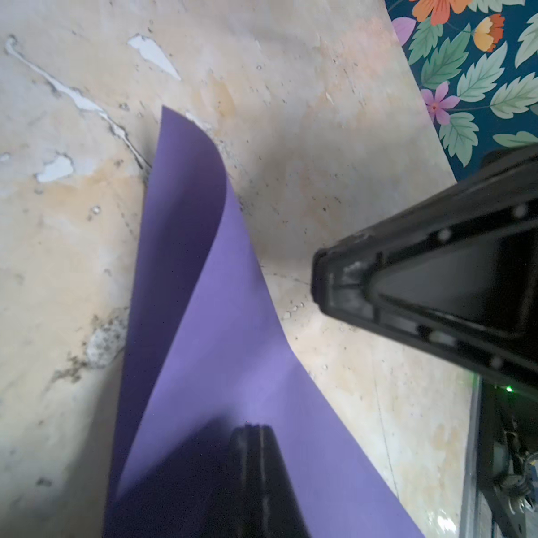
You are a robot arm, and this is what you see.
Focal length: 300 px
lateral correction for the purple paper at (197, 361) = left
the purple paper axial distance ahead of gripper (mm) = 9
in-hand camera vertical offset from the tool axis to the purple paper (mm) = up 23
